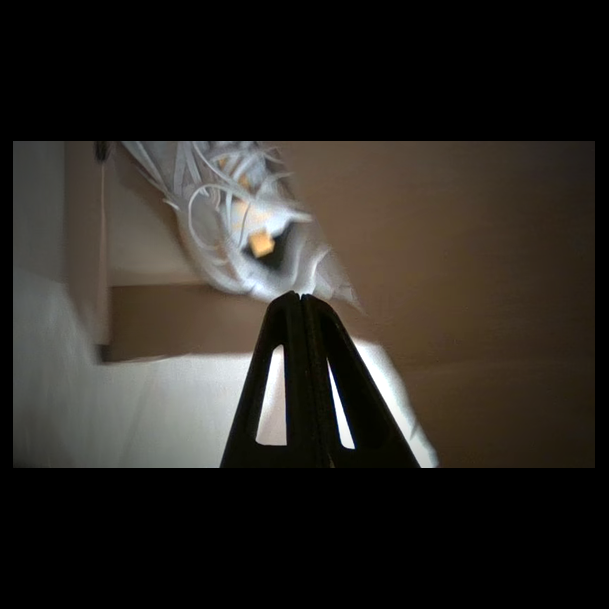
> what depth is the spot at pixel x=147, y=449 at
around 22.7 inches
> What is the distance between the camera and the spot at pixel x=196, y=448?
around 24.8 inches
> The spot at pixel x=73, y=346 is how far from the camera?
around 17.7 inches
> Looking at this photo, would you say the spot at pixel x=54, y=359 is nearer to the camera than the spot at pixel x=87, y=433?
yep
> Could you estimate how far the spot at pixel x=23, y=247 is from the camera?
around 14.9 inches
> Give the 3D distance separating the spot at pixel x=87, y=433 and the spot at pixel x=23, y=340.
around 6.0 inches
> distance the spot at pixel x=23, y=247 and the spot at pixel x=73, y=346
around 4.6 inches
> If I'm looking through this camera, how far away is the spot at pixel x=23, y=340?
around 16.4 inches
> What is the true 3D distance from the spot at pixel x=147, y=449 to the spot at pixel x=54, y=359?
around 7.7 inches
